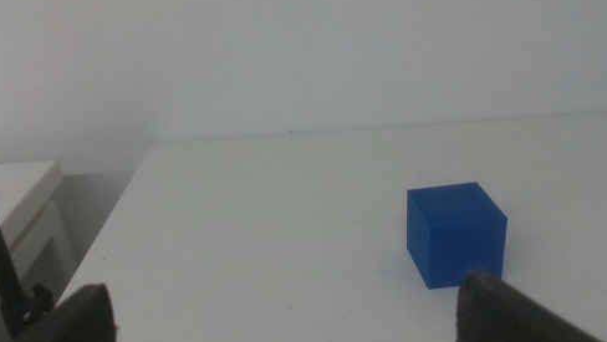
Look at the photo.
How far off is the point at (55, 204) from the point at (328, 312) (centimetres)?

~39.9 cm.

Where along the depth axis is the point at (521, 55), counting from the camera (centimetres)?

~60.6 cm.

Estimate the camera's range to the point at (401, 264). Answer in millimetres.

~419 mm.

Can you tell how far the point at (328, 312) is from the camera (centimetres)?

~37.8 cm.

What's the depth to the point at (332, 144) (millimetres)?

~619 mm.

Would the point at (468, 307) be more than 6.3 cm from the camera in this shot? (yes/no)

Yes.

